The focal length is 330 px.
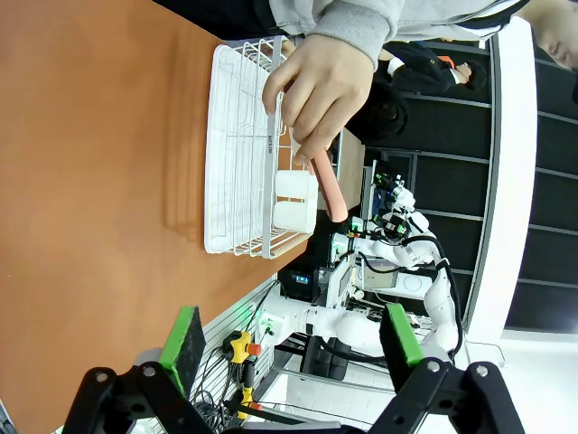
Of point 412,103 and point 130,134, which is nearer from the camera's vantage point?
point 130,134

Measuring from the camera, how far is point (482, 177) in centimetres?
425.5

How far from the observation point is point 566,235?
12.011 feet

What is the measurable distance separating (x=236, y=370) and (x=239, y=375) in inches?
1.14

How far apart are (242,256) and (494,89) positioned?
16.110 ft

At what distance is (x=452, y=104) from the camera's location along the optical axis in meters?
4.269

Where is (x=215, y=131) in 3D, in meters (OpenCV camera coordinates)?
(-0.142, -0.175, 0.610)

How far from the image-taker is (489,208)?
13.925ft

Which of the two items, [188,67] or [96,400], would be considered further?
[188,67]

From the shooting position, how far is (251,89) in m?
0.706

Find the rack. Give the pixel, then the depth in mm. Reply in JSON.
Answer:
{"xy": [239, 162], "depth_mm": 723}

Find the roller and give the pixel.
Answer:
(330,185)

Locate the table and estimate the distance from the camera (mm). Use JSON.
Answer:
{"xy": [91, 180], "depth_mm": 363}

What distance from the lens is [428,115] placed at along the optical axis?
4.448 meters

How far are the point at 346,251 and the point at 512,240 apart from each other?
3.367m

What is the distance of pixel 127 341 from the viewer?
0.445 metres

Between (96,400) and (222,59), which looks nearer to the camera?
(96,400)

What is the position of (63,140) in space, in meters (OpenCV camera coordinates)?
(-0.263, -0.095, 0.312)

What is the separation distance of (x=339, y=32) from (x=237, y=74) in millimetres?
387

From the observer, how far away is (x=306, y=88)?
31.9cm
